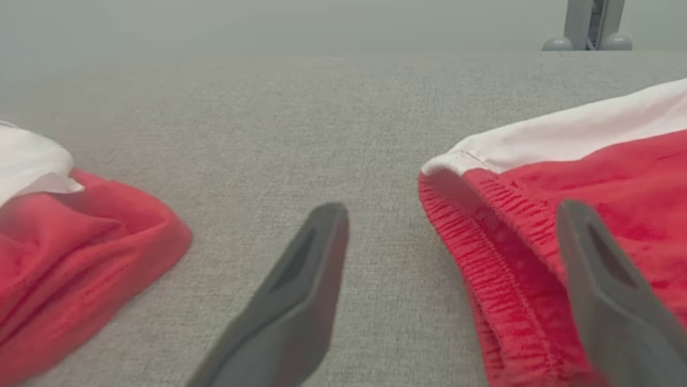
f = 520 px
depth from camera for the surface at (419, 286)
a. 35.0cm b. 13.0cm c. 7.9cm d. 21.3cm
d.
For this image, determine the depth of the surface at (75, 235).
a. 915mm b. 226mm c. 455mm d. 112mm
b.
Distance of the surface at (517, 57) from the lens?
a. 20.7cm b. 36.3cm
b.
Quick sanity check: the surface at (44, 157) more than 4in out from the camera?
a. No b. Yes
b.
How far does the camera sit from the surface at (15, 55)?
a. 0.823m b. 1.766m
a.
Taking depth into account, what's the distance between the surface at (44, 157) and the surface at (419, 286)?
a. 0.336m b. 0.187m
b.
